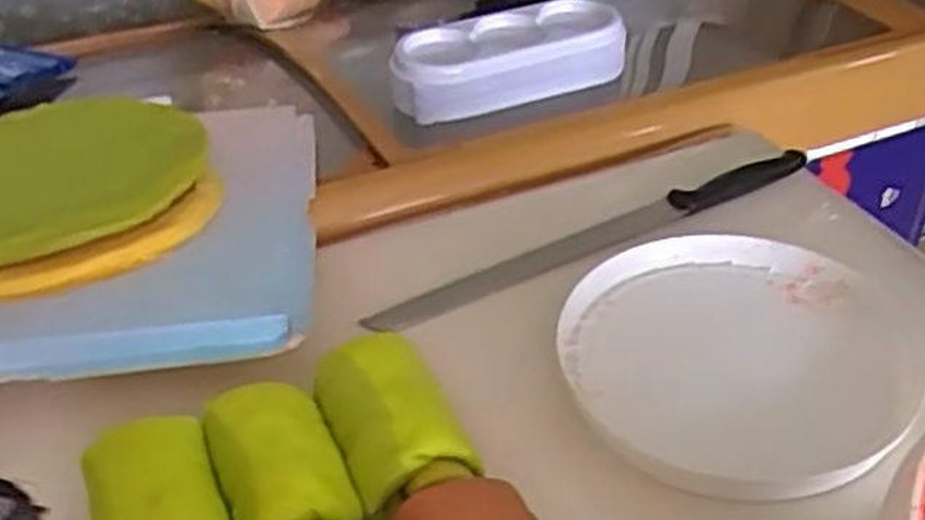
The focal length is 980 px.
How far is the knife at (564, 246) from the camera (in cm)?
69.3
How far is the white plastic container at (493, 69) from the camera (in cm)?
84.6
